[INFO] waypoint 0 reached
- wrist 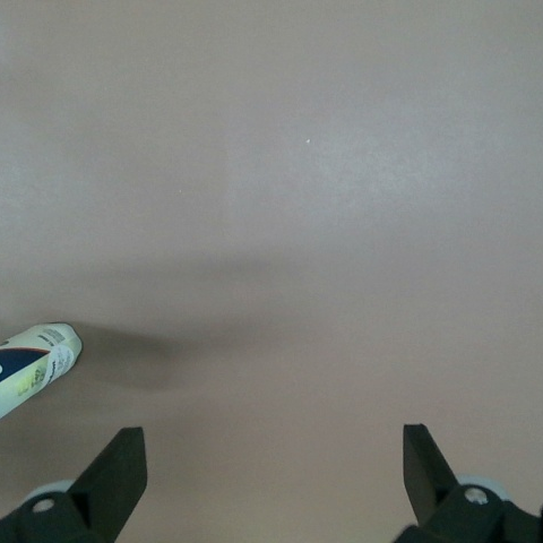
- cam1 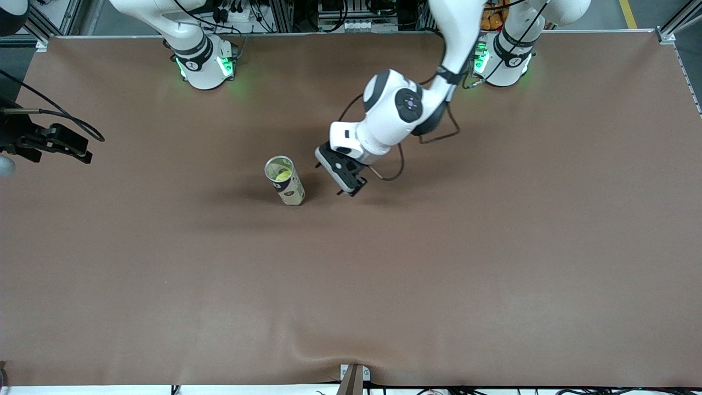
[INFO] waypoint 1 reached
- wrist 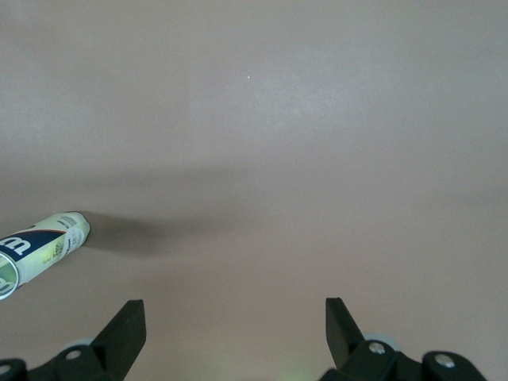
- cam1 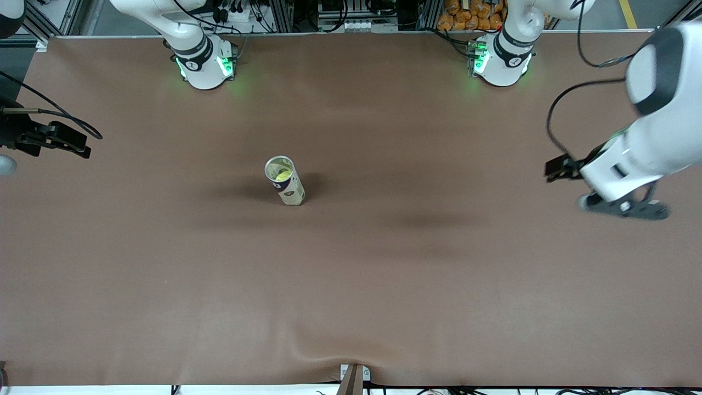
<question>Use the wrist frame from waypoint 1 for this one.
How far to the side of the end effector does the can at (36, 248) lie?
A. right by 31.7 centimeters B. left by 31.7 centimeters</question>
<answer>B.</answer>
